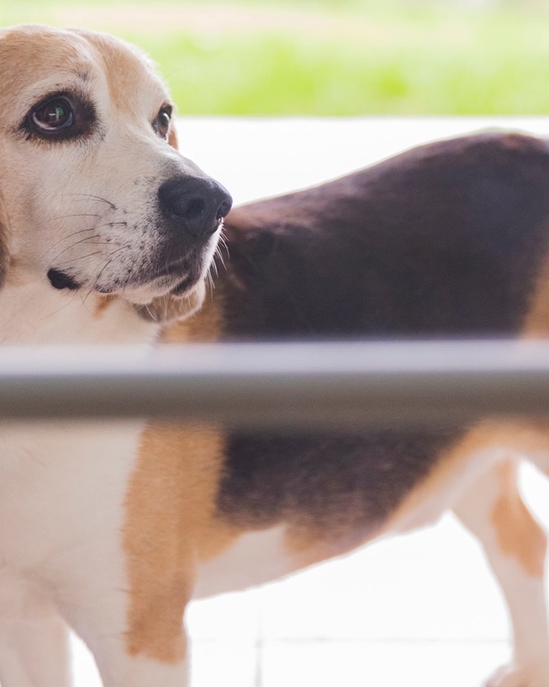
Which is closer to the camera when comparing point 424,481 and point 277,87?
point 424,481

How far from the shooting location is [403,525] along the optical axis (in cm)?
166

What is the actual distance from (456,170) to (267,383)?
1.31 meters

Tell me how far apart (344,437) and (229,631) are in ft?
2.15

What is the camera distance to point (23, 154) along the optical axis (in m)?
1.30

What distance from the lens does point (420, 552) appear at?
2440mm

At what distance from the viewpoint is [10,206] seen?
1.31 m

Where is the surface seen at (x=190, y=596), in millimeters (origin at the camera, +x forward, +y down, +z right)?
(1462, 214, -72)

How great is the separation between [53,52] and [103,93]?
5cm

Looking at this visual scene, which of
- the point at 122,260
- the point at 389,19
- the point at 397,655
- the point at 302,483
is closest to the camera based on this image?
the point at 122,260

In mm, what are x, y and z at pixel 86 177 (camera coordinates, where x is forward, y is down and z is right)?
(1279, -125, -143)

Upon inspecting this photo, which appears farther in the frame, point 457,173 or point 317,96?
point 317,96

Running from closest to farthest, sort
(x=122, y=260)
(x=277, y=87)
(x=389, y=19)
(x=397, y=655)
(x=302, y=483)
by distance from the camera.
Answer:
(x=122, y=260) → (x=302, y=483) → (x=397, y=655) → (x=277, y=87) → (x=389, y=19)

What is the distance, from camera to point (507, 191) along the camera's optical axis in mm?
1632

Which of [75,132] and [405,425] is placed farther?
[405,425]

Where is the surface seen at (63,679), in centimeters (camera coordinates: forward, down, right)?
(157, 30, -19)

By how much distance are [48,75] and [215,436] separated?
0.35 metres

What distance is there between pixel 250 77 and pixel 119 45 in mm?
4746

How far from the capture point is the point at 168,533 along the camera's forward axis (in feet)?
4.62

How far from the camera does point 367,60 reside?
6636 mm

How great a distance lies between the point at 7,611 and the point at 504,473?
627 mm

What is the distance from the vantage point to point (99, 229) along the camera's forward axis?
1272 mm

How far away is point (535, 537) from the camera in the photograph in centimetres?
187
